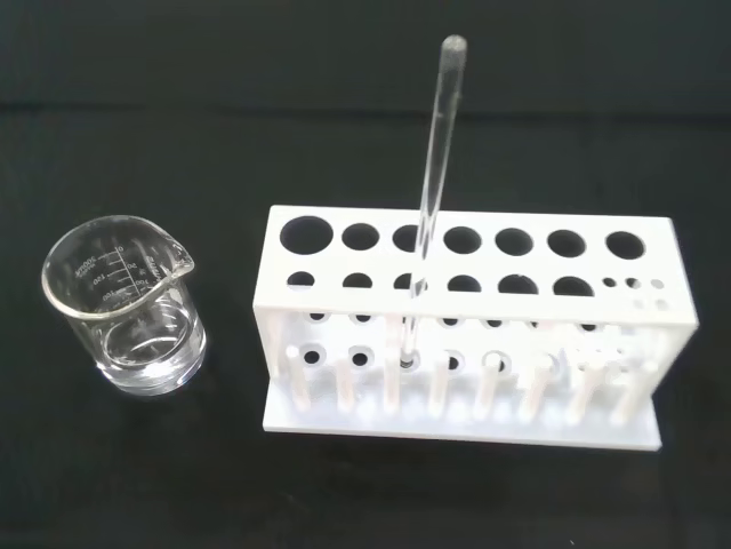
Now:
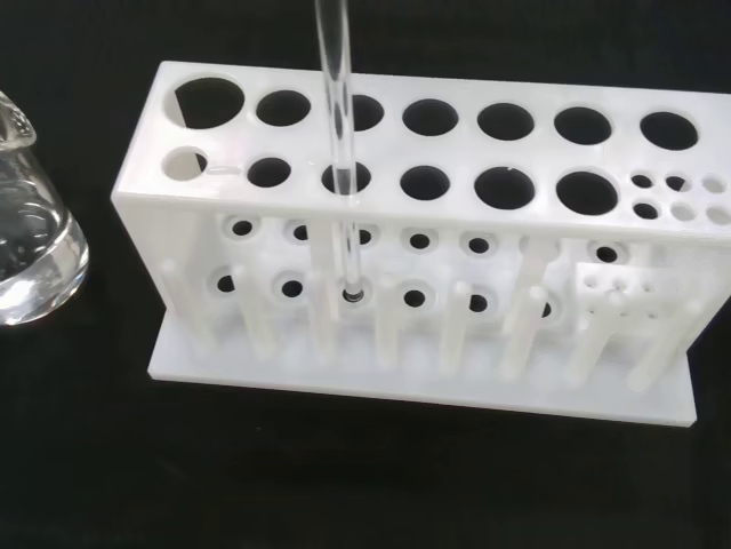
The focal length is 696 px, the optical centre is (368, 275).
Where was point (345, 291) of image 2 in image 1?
[401, 360]
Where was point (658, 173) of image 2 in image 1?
[620, 276]
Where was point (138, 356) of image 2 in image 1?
[251, 414]
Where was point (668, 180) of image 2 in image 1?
[627, 280]
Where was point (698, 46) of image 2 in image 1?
[649, 159]
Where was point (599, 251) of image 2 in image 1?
[583, 322]
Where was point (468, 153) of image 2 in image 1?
[490, 265]
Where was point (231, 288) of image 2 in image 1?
[315, 360]
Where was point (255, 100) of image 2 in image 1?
[340, 231]
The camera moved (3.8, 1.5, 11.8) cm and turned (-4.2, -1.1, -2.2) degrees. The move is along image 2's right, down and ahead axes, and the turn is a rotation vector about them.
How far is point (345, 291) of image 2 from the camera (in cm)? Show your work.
Same point in image 1: (401, 360)
Lens distortion: small
With the camera's turn undone = (401, 360) rotated by (4.2, 1.1, 2.2) degrees = (412, 310)
Parallax in x = 412 − 345 = 67 px
Pixels from centre = 412 − 368 = 44 px
Depth = (focal length × move right − pixels from centre × move ahead) ÷ parallax = (696 × 3.8 − 44 × 11.8) ÷ 67 = (2644.8 − 519.2) ÷ 67 = 2125.6 ÷ 67 = 31.7 cm
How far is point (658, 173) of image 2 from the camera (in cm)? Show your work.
Same point in image 1: (620, 276)
Lens distortion: small
With the camera's turn undone = (620, 276) rotated by (4.2, 1.1, 2.2) degrees = (637, 235)
Parallax in y = 235 − 173 = 62 px
Pixels from centre = 235 − 275 = -40 px
Depth = (focal length × move down − pixels from centre × move ahead) ÷ parallax = (696 × 1.5 − (-40) × 11.8) ÷ 62 = (1044 − (-472)) ÷ 62 = 1516 ÷ 62 = 24.5 cm
